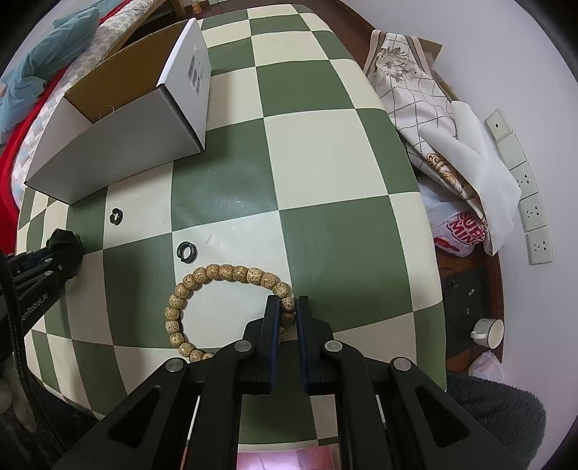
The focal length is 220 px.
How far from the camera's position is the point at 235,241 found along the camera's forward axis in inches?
5.48

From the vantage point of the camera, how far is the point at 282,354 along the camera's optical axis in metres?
0.126

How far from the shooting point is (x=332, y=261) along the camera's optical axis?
0.443ft

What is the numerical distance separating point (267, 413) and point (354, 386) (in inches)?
4.04

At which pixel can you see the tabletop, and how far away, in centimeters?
[325,152], 14.8 centimeters

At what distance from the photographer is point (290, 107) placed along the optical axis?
157mm

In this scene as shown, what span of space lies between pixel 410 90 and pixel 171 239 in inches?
24.98

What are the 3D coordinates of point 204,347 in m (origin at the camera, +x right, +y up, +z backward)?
(-0.055, -0.067, -0.128)

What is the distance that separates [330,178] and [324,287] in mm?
72

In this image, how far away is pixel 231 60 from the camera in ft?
0.569

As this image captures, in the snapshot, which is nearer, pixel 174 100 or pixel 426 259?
pixel 174 100

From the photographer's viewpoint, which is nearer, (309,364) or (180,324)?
(309,364)

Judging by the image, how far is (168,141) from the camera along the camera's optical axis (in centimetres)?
12.8

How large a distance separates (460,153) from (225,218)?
48.2 centimetres

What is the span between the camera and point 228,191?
0.476ft

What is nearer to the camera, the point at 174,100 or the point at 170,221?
the point at 174,100

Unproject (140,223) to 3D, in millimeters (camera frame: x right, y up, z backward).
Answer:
(-113, 17, -144)

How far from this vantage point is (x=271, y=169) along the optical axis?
0.481 feet

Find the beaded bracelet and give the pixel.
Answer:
(224, 273)
